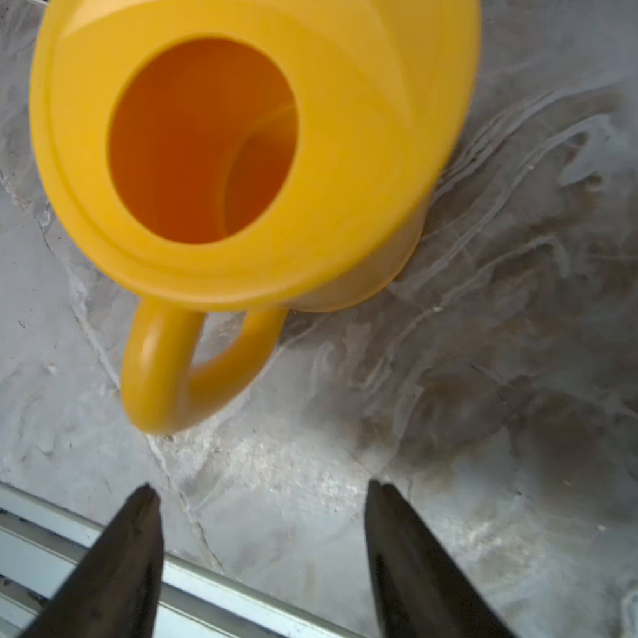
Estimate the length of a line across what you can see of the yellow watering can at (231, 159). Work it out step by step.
Physical span ≈ 8.4 cm
Edge pixels: (36, 159), (447, 159)
Span in pixels = 447 - 36 = 411 px
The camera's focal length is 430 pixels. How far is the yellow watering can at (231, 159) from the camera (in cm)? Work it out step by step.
Depth = focal length * physical span / span in pixels = 430 * 8.4 / 411 = 8.8 cm
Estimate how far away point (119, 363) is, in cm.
21.9
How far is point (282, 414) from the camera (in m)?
0.19
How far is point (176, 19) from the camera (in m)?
0.09
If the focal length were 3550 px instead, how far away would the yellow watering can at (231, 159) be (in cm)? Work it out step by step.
Depth = focal length * physical span / span in pixels = 3550 * 8.4 / 411 = 72.6 cm
